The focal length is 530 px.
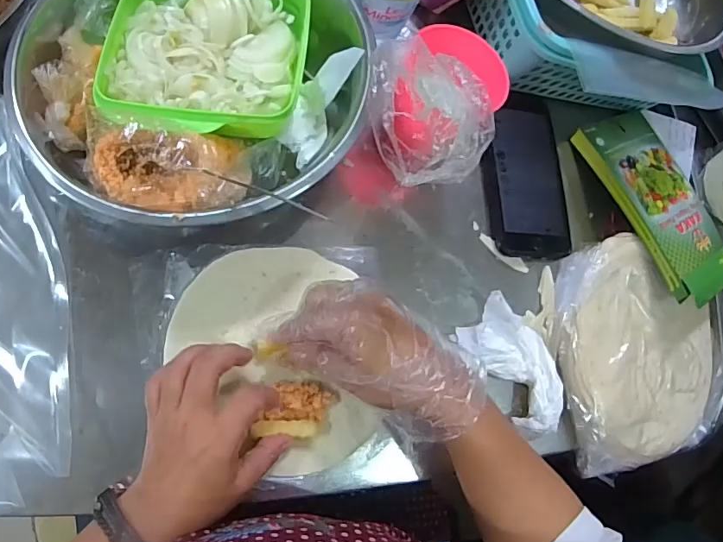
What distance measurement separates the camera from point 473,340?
0.42 meters

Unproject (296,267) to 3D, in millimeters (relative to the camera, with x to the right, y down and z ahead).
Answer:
(-48, -2, 398)

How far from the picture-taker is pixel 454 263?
0.44m

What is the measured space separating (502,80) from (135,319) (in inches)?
12.63

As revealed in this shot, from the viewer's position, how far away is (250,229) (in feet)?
1.29

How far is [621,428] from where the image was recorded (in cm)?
42.6

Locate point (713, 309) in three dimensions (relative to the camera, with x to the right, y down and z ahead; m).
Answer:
(0.396, 0.028, 0.495)

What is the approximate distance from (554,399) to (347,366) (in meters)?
0.20

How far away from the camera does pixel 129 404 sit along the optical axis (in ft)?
1.15

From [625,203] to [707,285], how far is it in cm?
11.3

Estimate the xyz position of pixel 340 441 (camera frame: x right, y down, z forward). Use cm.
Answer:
(-1.4, 12.5, 37.8)

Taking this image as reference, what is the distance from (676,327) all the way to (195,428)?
1.466 ft

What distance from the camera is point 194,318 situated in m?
0.37

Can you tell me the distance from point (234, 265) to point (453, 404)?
0.616 feet

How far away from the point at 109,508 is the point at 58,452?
62mm

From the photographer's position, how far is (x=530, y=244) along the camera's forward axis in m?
0.45

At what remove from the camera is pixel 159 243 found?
0.38 meters

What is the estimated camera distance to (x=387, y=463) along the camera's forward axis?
388 mm
